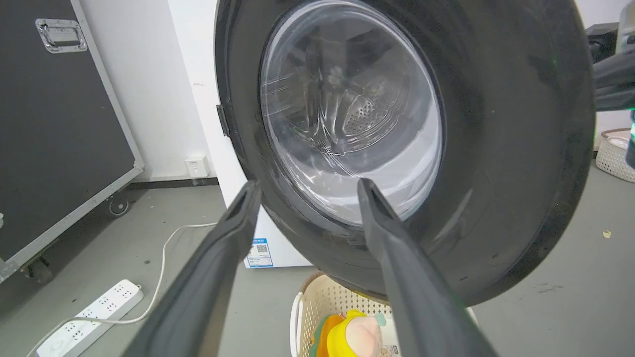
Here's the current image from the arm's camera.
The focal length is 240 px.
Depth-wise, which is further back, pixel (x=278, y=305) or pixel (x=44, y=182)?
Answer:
Pixel (x=44, y=182).
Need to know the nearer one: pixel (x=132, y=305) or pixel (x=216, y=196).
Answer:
Pixel (x=132, y=305).
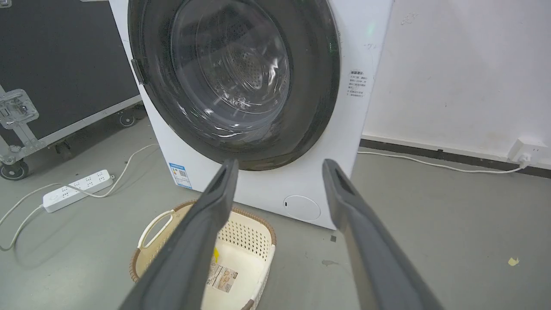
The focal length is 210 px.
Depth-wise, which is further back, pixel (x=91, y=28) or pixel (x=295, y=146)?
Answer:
Pixel (x=91, y=28).
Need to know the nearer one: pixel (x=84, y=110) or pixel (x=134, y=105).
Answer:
Pixel (x=84, y=110).
